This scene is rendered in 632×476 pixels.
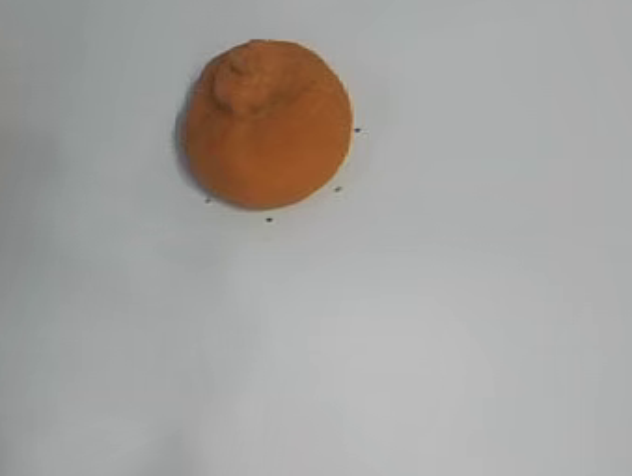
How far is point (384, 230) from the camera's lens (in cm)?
45.3

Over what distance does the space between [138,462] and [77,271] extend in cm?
9.8

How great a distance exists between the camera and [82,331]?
1.433ft

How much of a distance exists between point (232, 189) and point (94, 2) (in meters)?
0.16

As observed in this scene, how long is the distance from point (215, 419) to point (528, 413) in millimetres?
134

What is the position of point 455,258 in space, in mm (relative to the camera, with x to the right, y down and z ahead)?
(65, 10, 445)

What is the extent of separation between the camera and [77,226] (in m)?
0.46

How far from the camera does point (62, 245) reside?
0.46 metres

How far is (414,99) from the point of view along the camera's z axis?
48.8 cm

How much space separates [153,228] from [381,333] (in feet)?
0.40

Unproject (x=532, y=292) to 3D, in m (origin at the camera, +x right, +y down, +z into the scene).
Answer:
(0.098, 0.025, 0.435)

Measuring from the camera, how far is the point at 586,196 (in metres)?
0.46

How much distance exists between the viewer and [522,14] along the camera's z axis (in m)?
0.51

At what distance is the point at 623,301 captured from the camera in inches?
16.98

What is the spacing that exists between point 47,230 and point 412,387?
191mm

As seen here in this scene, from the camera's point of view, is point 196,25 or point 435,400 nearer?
point 435,400

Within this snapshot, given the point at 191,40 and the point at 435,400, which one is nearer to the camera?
the point at 435,400

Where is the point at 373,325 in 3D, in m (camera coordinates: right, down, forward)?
(0.026, 0.040, 0.431)

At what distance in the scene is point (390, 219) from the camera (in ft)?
1.50

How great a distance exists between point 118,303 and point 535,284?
19.2 cm
